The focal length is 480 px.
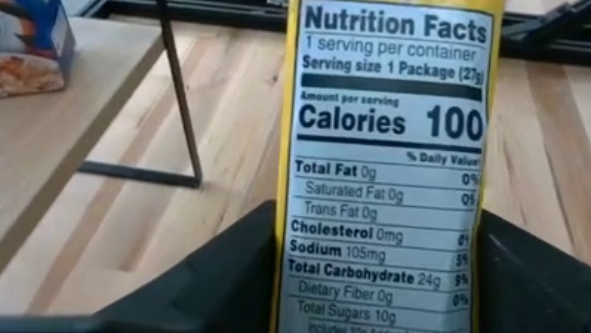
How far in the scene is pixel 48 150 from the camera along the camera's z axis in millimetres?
224

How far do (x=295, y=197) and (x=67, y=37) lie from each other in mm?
226

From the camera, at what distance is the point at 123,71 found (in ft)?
0.869

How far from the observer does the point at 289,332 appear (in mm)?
89

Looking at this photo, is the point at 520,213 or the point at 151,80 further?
the point at 151,80

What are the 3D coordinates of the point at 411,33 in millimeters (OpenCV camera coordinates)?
(21, -24, 83)

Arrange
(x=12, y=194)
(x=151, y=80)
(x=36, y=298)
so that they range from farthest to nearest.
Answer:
(x=151, y=80) → (x=36, y=298) → (x=12, y=194)

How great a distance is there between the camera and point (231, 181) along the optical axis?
40.8cm

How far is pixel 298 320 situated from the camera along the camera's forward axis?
0.089 metres

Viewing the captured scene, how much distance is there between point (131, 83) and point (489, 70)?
0.223 meters

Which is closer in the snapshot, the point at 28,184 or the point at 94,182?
the point at 28,184

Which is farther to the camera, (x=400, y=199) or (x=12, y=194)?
(x=12, y=194)

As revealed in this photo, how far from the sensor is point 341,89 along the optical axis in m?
0.085

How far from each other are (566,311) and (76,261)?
1.172ft

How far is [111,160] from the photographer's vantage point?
0.427 m

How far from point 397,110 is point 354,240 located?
0.025 m

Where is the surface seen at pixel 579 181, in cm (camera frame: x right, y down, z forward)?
(24.7, 1.3, 39.9)

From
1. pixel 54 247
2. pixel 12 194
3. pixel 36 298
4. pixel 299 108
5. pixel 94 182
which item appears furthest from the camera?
pixel 94 182

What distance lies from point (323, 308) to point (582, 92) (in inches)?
19.99

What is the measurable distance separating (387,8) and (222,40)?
0.498m

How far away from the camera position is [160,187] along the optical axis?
1.327 ft

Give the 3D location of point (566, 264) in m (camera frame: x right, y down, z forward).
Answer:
(0.042, 0.015, 0.072)

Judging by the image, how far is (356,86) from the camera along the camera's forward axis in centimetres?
8.5
